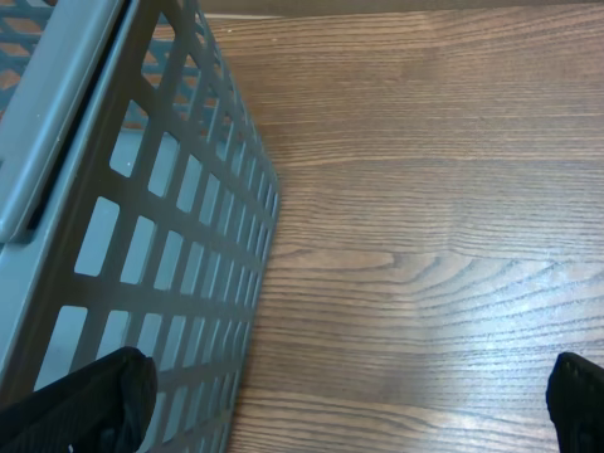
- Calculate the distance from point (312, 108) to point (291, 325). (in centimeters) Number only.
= 20.9
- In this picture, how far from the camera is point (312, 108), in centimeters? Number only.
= 40.6
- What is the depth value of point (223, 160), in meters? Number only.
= 0.223
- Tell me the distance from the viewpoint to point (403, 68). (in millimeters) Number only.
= 393
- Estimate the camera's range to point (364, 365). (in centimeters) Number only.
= 33.1
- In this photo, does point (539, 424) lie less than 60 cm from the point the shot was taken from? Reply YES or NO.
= YES
